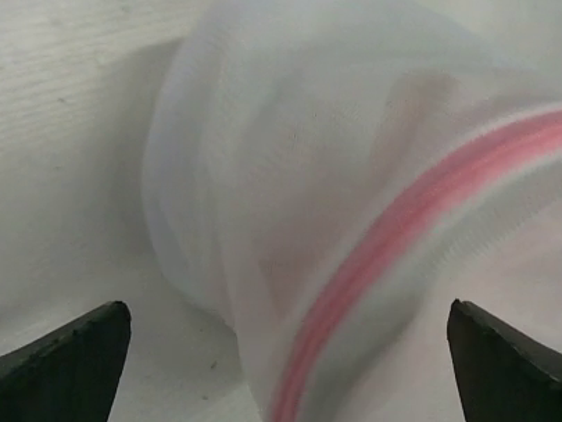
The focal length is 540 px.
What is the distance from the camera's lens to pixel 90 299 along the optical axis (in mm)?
237

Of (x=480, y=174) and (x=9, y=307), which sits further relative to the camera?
(x=9, y=307)

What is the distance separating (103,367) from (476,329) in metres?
0.09

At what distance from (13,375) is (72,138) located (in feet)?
0.51

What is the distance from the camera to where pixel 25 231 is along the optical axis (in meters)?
0.22

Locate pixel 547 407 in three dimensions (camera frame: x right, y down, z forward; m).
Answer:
(0.043, 0.032, 0.084)

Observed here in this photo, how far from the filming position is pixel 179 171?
24.2 cm

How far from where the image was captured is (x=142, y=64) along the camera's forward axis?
0.25 m

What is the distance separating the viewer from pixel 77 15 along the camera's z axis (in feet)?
0.75

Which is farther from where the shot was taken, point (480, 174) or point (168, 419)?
point (168, 419)

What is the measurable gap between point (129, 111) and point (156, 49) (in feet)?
0.10

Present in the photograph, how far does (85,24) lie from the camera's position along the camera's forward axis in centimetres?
23.2

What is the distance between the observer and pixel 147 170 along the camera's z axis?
0.25 metres

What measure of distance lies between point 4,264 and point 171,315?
0.07 meters

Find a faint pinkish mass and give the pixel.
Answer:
(414, 114)

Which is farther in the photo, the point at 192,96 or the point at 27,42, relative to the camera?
the point at 192,96

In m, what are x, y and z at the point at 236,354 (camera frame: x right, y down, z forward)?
(-0.022, 0.074, 0.280)

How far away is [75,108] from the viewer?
231mm
